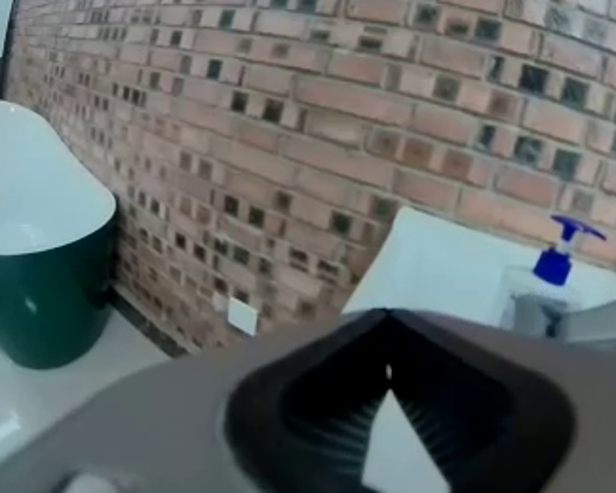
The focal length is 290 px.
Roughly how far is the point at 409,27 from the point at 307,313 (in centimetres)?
63.7

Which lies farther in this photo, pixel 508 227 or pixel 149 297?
pixel 149 297

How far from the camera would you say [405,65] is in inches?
15.86

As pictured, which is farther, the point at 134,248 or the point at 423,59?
the point at 134,248

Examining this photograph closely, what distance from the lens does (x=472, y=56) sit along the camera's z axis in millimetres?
347

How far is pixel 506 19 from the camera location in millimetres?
295

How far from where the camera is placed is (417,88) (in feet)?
1.344

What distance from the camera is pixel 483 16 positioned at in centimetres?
31.0

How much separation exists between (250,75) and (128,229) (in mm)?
693

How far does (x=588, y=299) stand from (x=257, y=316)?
71.9 cm

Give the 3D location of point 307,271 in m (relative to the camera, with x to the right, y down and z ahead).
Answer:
(-0.002, 0.054, 0.647)

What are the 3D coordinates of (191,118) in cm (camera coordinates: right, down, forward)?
(-30.1, -29.9, 65.8)

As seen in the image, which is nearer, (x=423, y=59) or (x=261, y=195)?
(x=423, y=59)

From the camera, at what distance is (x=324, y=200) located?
1.860ft

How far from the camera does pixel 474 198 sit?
436mm

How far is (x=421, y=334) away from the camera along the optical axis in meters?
0.088

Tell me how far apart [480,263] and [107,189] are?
3.687 ft
